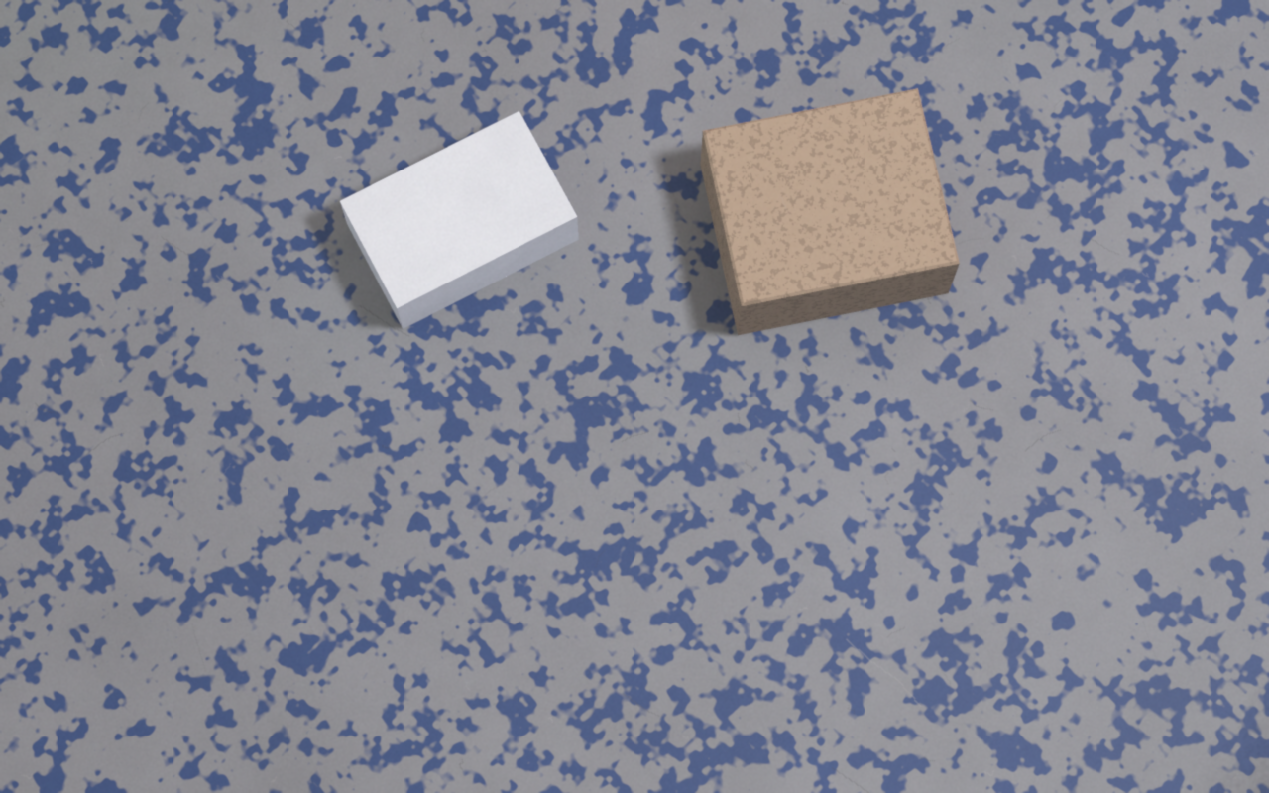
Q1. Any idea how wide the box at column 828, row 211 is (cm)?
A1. roughly 6.8cm

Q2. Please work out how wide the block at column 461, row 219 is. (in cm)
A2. I'd estimate 4.3cm.

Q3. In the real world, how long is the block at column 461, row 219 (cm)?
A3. Best guess, 6.1cm.

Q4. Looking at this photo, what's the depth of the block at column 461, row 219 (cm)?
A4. Approximately 92.3cm.

